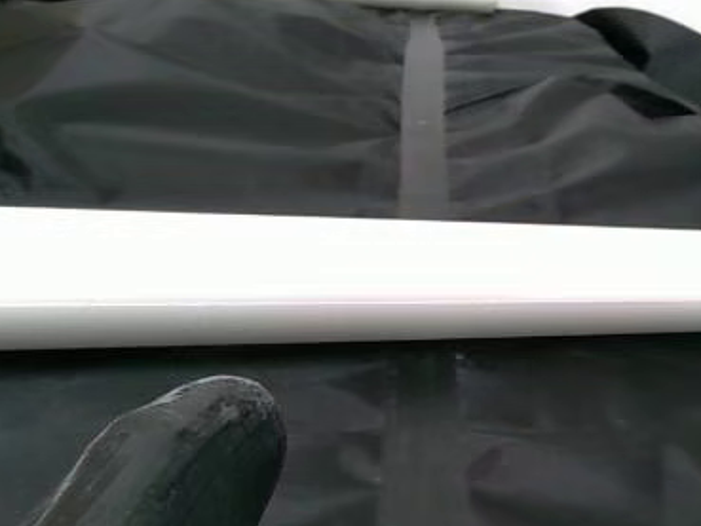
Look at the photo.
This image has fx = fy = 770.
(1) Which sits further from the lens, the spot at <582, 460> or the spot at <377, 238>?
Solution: The spot at <377, 238>
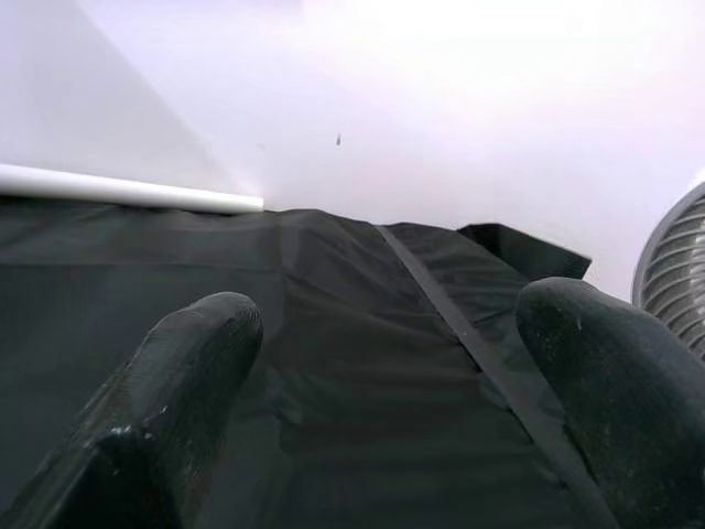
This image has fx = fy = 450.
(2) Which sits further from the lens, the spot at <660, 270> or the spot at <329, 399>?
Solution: The spot at <660, 270>
